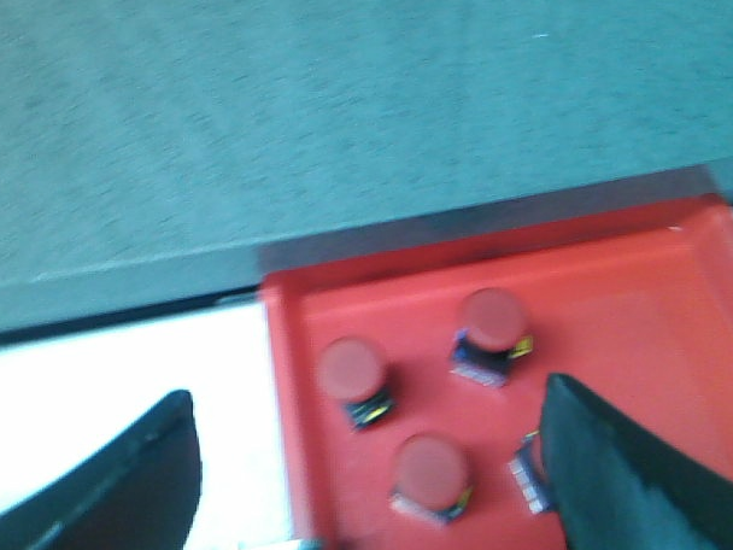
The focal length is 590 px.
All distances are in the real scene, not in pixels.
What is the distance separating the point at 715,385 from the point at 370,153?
26.5cm

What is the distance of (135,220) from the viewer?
1.175 feet

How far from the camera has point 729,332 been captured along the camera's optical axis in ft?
1.316

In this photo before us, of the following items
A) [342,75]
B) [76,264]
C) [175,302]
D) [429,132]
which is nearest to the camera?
[76,264]

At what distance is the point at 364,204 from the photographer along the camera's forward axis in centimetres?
35.5

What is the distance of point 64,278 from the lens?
34.4cm

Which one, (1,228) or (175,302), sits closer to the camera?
(1,228)

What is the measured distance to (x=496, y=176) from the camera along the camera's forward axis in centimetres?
35.9

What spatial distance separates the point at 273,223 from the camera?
1.154ft

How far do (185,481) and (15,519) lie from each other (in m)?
0.033

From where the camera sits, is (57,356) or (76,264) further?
(57,356)

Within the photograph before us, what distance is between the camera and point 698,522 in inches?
2.64

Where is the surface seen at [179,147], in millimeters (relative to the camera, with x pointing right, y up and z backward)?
(-121, 82, -383)

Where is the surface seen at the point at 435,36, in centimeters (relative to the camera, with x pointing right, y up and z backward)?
(4.9, 16.8, -41.8)

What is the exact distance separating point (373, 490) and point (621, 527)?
0.301 metres

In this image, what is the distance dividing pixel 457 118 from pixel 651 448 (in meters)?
0.322

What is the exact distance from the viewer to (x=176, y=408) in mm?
103

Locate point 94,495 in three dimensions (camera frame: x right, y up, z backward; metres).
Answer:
(-0.035, -0.028, -0.078)

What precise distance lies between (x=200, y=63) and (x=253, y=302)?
17.3cm

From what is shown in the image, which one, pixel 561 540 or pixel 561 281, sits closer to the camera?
pixel 561 540

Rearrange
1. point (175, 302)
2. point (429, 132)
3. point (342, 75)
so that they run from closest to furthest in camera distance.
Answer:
point (429, 132) → point (342, 75) → point (175, 302)

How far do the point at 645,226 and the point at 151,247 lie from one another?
33.4cm

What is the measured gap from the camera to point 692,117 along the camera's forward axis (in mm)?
373
